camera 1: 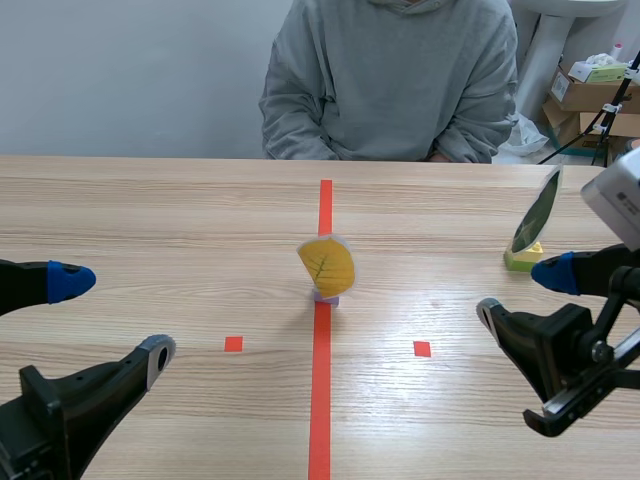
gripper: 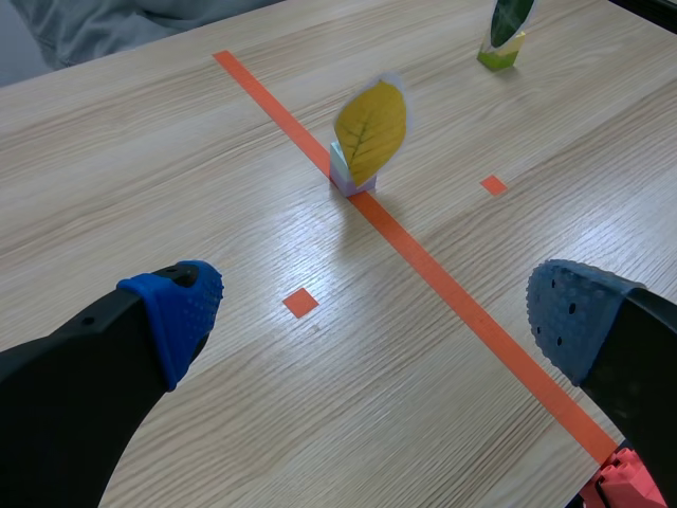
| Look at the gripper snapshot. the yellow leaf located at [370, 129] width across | 6.5 cm |
